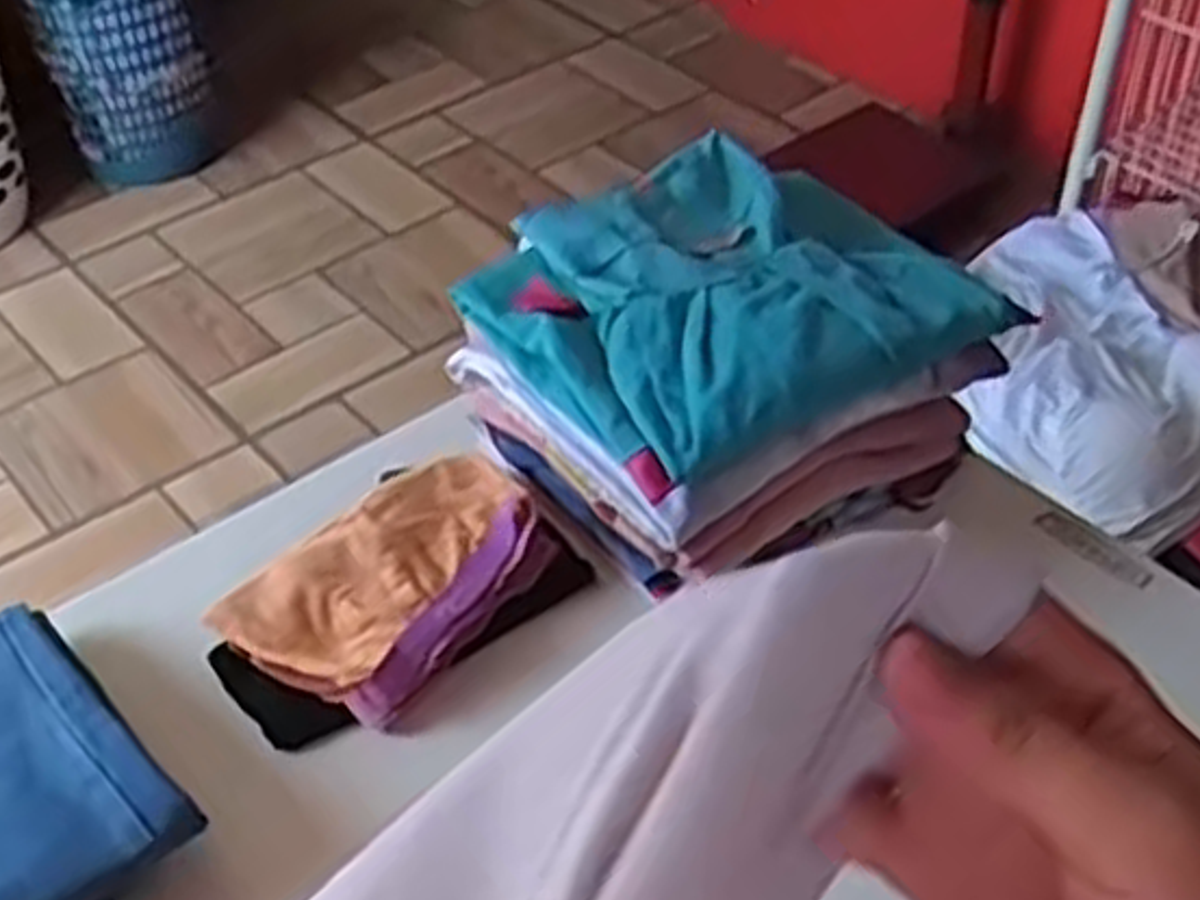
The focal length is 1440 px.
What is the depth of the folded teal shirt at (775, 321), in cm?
80.7
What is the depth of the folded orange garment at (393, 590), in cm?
81.8
